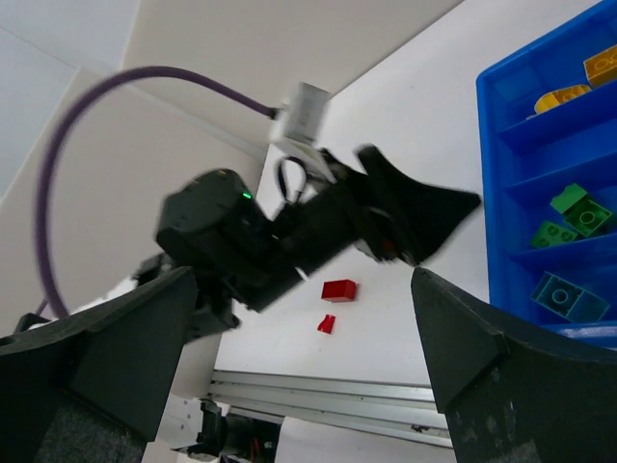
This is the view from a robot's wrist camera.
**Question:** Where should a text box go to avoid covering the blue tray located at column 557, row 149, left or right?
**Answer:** left

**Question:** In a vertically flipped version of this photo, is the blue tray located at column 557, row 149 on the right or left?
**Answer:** right

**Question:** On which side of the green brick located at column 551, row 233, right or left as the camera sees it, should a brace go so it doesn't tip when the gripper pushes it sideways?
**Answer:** right

